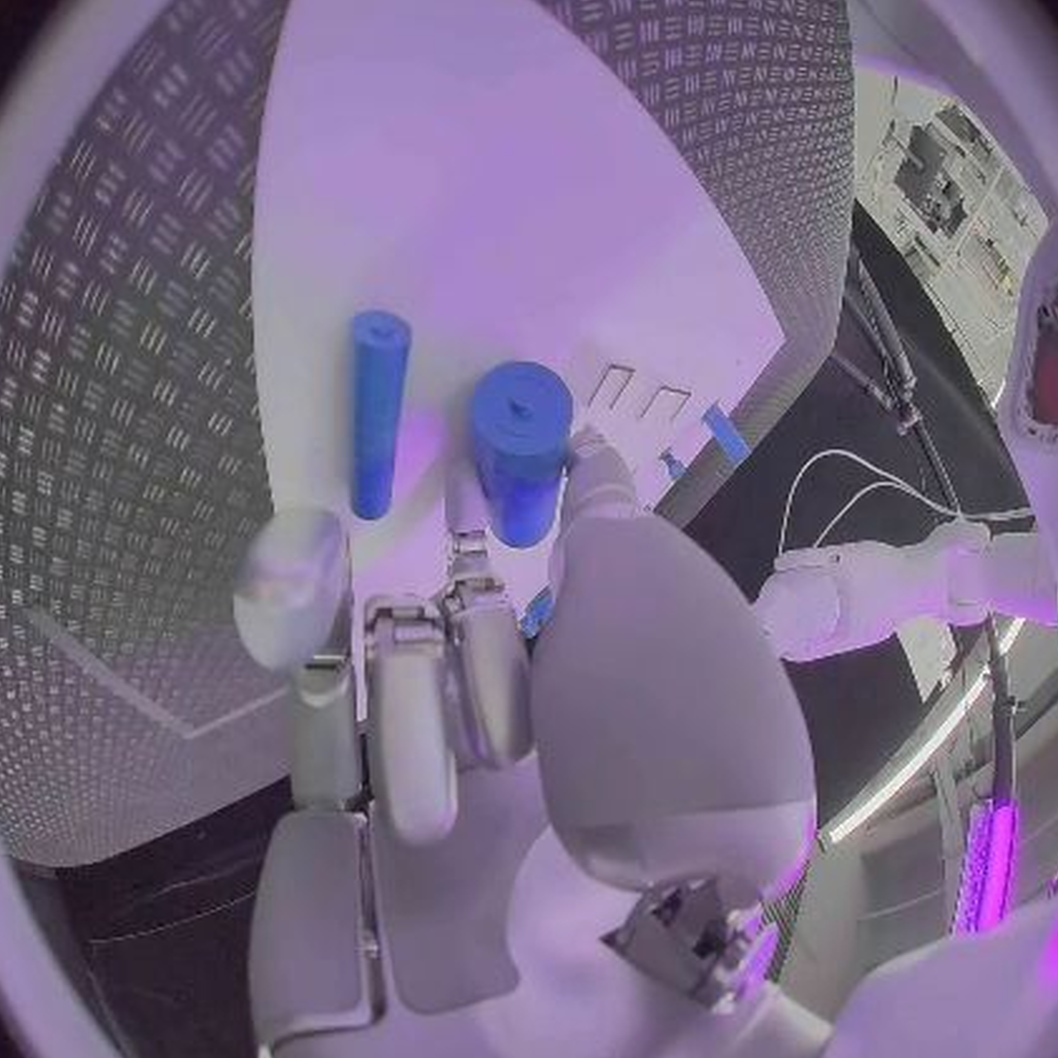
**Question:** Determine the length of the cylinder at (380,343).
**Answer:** 4.9 cm, roughly.

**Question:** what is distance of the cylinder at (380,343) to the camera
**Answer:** It's roughly 6.2 cm from the lens.

